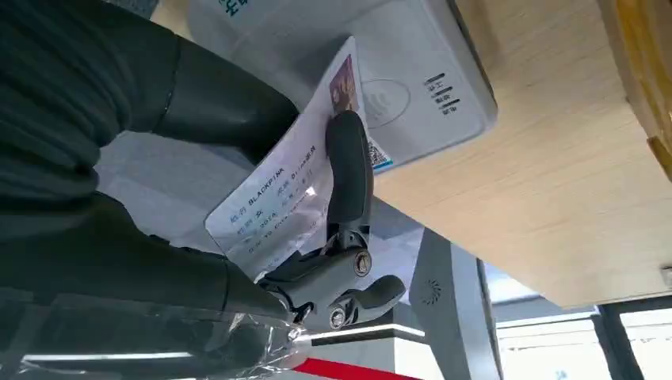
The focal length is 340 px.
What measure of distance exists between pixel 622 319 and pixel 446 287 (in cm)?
264.4

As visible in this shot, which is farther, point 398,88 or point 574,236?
point 574,236

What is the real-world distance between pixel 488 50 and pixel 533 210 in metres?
0.170

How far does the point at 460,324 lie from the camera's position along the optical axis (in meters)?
1.138

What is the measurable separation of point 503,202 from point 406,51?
0.187 meters

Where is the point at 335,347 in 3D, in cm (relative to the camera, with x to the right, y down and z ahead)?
(-1.0, 161.4, 354.2)

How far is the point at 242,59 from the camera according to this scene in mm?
137

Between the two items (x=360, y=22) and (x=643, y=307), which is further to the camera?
(x=643, y=307)

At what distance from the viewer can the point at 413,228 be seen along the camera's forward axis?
6.301ft

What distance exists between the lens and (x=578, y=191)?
25.2 cm

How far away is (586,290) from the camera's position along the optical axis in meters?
0.446

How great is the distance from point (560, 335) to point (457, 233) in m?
3.575

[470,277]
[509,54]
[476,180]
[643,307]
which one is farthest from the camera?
[643,307]

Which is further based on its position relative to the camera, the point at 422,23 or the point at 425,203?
the point at 425,203

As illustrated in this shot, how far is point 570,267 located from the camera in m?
0.382

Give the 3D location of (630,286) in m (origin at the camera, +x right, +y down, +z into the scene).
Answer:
(0.371, 0.120, 0.429)

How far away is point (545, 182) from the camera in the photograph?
24.5 centimetres

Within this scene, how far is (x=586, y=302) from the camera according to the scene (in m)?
0.487

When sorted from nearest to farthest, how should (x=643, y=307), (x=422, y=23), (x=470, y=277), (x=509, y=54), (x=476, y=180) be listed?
(x=422, y=23) → (x=509, y=54) → (x=476, y=180) → (x=470, y=277) → (x=643, y=307)

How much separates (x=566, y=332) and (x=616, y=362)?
0.389 m

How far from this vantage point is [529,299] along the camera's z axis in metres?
3.140

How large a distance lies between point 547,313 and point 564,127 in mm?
3489

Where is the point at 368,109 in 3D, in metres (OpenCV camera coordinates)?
(0.014, -0.037, 0.153)
